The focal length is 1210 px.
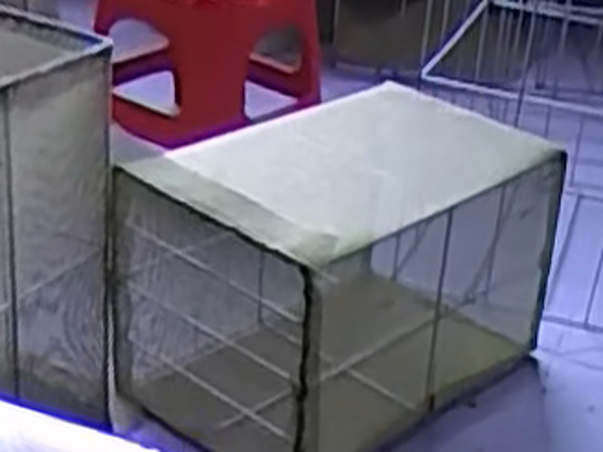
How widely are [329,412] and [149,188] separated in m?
0.30

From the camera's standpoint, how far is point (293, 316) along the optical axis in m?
1.15

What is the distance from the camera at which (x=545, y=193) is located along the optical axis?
1393 millimetres

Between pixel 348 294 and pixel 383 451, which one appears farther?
pixel 348 294

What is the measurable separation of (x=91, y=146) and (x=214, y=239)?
144 millimetres

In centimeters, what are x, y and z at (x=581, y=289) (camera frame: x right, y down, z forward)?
(36.9, 8.4, 156.8)

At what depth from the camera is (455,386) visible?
4.383 ft

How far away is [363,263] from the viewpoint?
1.53 m

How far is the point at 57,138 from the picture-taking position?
110.7 centimetres

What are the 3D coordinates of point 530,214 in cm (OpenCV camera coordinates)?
(26.4, -1.4, 137.9)

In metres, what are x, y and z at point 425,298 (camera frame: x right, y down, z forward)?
(0.154, 0.090, 1.493)

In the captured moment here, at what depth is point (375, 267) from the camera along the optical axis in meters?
1.54

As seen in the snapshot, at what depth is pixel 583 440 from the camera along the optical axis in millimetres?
1322

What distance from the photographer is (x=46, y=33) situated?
3.679 ft

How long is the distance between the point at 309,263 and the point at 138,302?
275mm

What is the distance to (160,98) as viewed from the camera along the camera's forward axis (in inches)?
75.14

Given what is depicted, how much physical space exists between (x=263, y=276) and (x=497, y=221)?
0.35m

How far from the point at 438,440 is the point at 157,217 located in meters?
0.39

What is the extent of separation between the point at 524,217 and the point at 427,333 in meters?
0.19
